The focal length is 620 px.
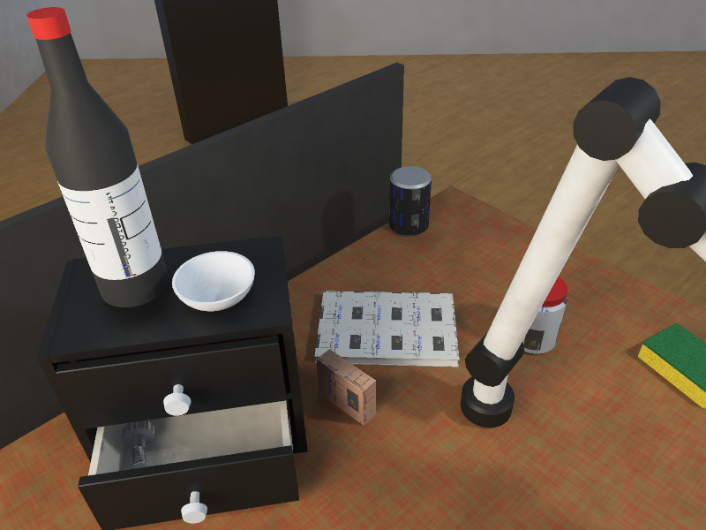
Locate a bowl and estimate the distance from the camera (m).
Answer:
(214,280), 0.704 m

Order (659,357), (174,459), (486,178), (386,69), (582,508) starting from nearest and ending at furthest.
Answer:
(582,508) → (174,459) → (659,357) → (386,69) → (486,178)

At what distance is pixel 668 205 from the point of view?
1.633 feet

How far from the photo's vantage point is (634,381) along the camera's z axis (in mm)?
873

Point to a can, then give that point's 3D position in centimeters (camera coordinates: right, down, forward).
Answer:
[409, 200], at (10.0, -11.3, 109.3)

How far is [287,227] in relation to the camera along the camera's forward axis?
122.0cm

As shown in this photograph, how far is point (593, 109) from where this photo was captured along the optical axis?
50.4 cm

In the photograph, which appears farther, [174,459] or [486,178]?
[486,178]

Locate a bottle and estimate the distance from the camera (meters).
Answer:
[97, 173], 0.576 meters

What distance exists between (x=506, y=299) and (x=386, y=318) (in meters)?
0.293

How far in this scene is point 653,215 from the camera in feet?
1.673

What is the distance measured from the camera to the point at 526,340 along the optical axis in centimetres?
90.0

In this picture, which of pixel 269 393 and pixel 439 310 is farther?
pixel 439 310

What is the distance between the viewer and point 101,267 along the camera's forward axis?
25.41 inches

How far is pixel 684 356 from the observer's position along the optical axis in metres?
0.862

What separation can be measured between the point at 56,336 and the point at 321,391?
357mm

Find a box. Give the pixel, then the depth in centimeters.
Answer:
[347, 386], 80.3 centimeters

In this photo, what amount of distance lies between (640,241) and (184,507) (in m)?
2.294

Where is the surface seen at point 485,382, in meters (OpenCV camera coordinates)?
(0.165, 0.145, 0.769)

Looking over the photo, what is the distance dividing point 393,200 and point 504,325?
45.5 cm

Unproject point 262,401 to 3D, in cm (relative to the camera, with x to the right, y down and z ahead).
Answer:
(-10.3, 15.5, 70.4)
